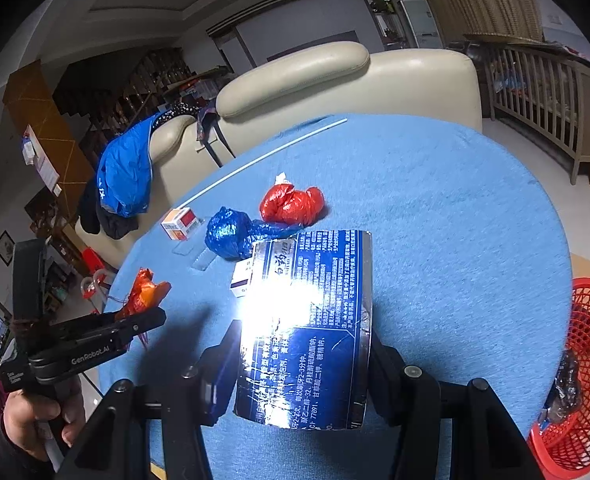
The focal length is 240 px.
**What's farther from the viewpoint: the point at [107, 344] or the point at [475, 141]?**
The point at [475, 141].

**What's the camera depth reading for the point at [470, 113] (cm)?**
56.4 cm.

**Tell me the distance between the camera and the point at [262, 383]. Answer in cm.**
8.5 cm.

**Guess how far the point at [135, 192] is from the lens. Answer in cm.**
83.3 cm.

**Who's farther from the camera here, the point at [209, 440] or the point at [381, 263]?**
The point at [381, 263].

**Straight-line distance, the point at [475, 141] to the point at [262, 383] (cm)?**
49.8 cm.

